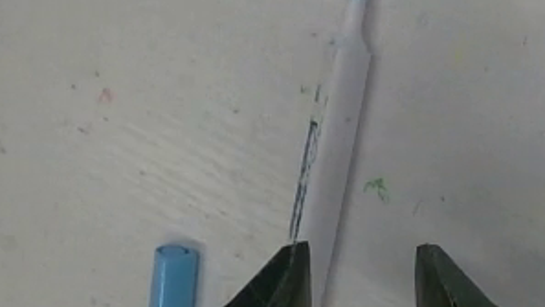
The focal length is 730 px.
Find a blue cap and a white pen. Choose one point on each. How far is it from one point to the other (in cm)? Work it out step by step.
Blue cap: at (175, 265), depth ≈ 20.7 cm
White pen: at (325, 168), depth ≈ 19.9 cm
Gap in the image plane ≈ 5.2 cm
Depth gap = 20.7 - 19.9 = 0.8 cm
Distance = √(gap in the image plane² + depth gap²) = √(5.2² + 0.8²) = 5.3 cm
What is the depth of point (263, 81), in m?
0.20
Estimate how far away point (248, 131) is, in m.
0.20
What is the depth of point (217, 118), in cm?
20.5
